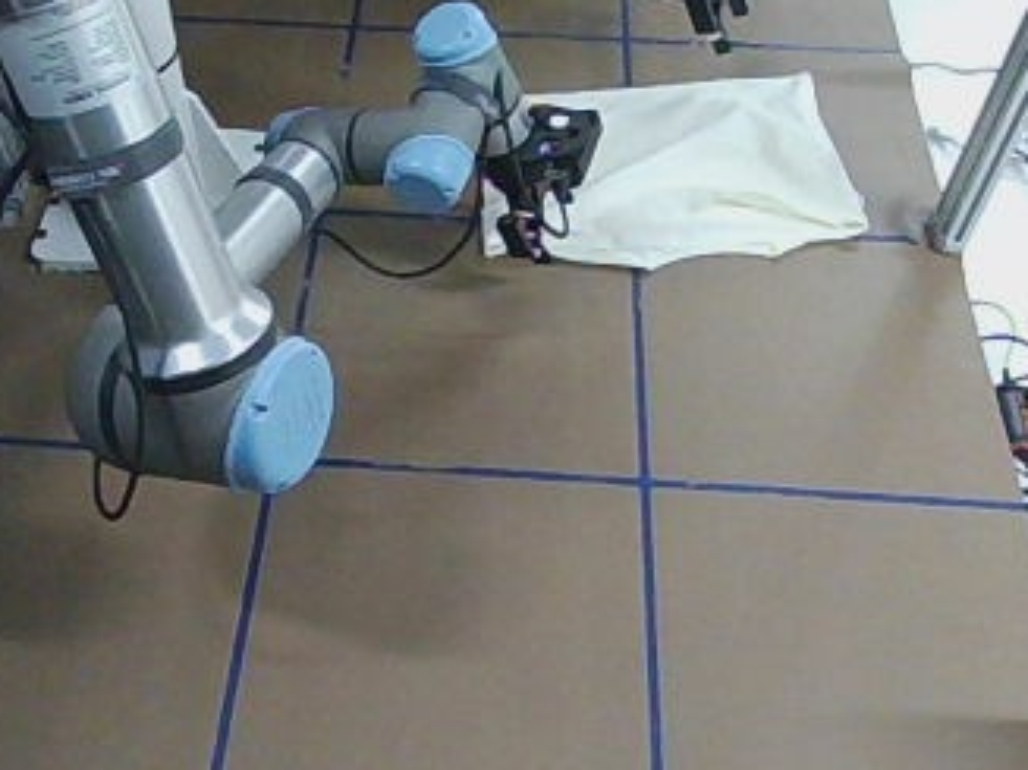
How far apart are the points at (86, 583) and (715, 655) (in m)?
0.623
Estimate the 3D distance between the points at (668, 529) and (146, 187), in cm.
67.7
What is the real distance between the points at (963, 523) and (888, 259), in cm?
39.7
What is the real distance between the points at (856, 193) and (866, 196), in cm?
1.9
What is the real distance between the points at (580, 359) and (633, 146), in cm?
37.6
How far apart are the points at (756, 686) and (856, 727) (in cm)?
9.7
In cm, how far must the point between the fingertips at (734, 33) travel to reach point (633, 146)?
20.2
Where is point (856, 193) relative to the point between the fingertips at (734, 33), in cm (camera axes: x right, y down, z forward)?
14.1, 22.8, -5.9
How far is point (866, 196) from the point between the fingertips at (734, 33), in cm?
28.2
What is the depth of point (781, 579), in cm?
117.3
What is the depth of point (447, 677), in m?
1.101
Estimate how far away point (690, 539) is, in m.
1.193
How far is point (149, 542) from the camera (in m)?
1.187
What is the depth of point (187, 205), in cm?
75.3
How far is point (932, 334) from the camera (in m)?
1.358
